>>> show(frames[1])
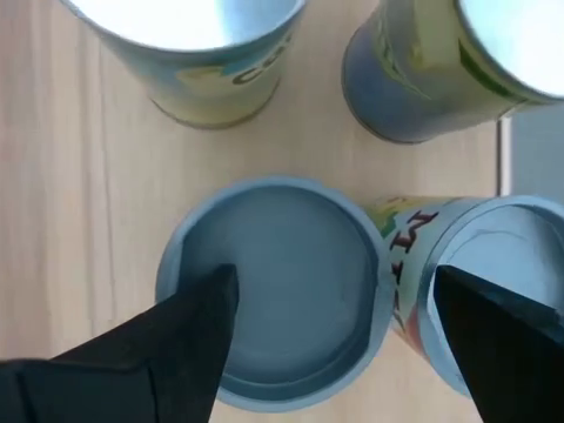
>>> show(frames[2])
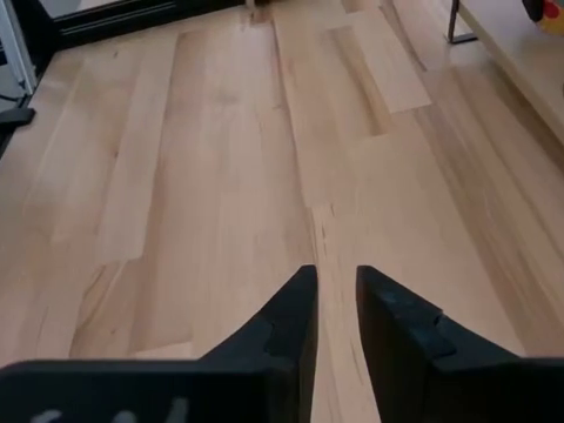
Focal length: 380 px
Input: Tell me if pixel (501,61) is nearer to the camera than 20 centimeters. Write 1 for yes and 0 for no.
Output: 0
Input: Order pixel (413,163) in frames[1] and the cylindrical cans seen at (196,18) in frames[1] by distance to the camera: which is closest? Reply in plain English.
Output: The cylindrical cans seen at (196,18) in frames[1] is closer to the camera.
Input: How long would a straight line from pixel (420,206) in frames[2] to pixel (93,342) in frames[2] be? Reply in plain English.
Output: Somewhere around 26.1 centimeters.
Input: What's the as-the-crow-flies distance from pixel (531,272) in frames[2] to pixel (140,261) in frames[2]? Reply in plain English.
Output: About 28.9 centimeters apart.
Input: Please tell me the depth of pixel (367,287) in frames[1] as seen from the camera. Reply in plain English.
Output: Pixel (367,287) in frames[1] sits about 11.6 centimeters away.
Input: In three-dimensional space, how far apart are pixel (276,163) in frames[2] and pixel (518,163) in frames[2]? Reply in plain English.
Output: That's roughly 20.2 centimeters.
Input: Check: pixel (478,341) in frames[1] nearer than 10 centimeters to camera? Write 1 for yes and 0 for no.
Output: 1
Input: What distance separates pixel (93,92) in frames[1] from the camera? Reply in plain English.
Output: I'd estimate 21.5 centimeters.
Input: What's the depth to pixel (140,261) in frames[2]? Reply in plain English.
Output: 31.6 centimeters or so.
